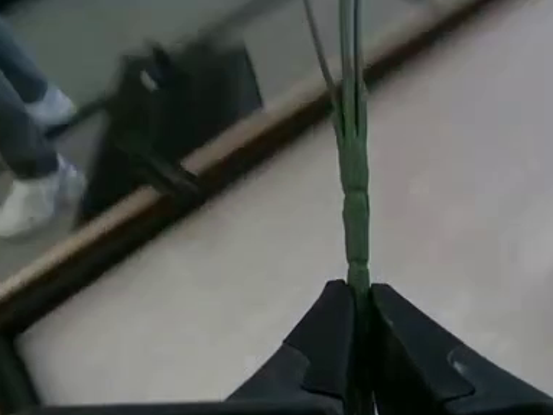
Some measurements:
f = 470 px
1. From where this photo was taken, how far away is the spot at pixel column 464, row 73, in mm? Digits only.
378
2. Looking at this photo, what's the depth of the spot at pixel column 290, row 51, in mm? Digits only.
1747
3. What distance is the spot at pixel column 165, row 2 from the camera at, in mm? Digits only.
2094
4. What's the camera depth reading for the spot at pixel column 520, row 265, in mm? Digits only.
279
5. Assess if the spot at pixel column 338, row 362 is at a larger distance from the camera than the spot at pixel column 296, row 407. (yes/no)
yes
